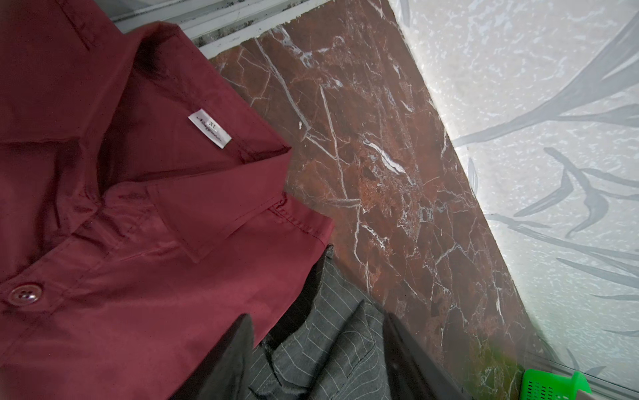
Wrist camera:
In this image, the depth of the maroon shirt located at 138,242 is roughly 155mm.
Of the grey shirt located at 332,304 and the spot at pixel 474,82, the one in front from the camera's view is the grey shirt located at 332,304.
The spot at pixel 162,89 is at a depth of 175mm.
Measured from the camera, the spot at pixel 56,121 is 126mm away.
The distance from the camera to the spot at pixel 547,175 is 432mm.
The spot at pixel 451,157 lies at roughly 461mm from the camera.
